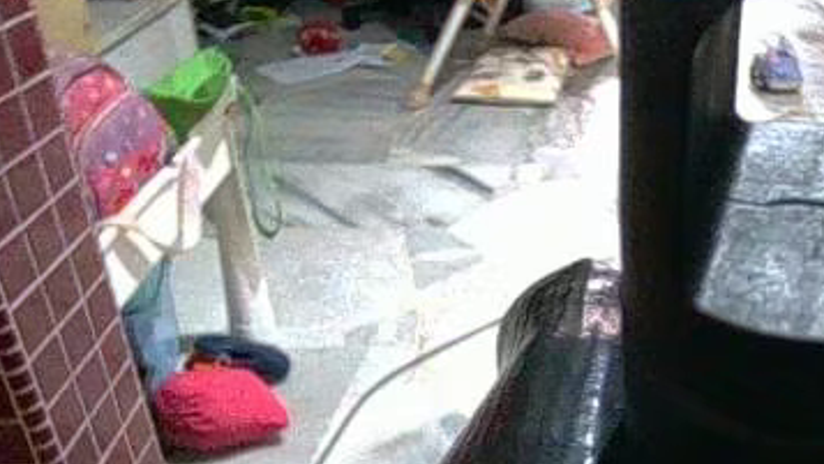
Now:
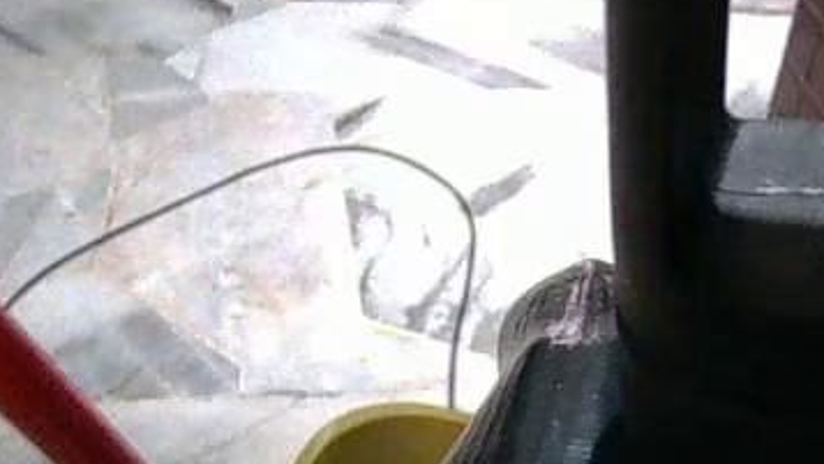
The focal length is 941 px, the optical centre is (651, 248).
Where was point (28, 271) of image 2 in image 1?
[367, 383]
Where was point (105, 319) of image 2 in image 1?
[427, 418]
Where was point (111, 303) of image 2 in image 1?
[430, 407]
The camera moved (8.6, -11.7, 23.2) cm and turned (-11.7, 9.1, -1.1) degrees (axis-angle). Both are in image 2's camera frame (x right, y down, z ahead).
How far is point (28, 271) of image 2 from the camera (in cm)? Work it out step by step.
In image 1: (367, 383)
Lens distortion: small
Without the rotation = (367, 383) rotated by (11.7, -9.1, 1.1) degrees = (196, 185)
Parallax in x = 196 − 28 = 168 px
Pixels from centre = 196 − 651 = -455 px
Depth = (focal length × move right − pixels from centre × move ahead) / parallax = (941 × 8.6 − (-455) × 23.2) / 168 = (8092.6 − (-10556)) / 168 = 18648.6 / 168 = 111.0 cm
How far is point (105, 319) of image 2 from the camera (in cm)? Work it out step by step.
In image 1: (427, 418)
Lens distortion: small
Without the rotation = (427, 418) rotated by (11.7, -9.1, 1.1) degrees = (264, 221)
Parallax in x = 264 − 105 = 159 px
Pixels from centre = 264 − 651 = -387 px
Depth = (focal length × move right − pixels from centre × move ahead) / parallax = (941 × 8.6 − (-387) × 23.2) / 159 = (8092.6 − (-8978.4)) / 159 = 17071 / 159 = 107.4 cm
